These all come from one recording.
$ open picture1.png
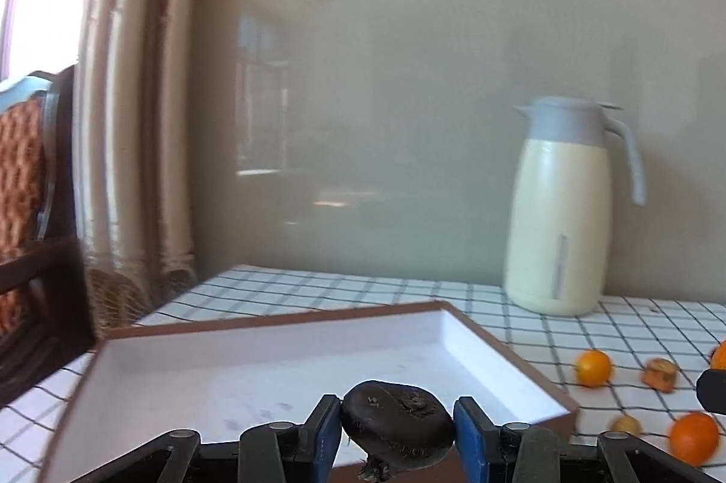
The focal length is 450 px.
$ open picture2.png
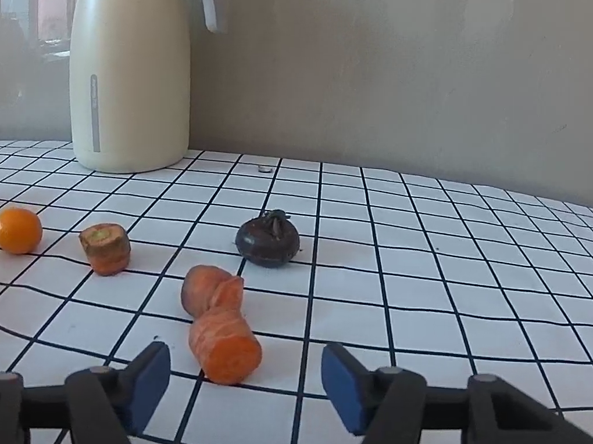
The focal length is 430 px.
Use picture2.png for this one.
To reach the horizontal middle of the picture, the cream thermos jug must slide right.
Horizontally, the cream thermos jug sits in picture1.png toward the right.
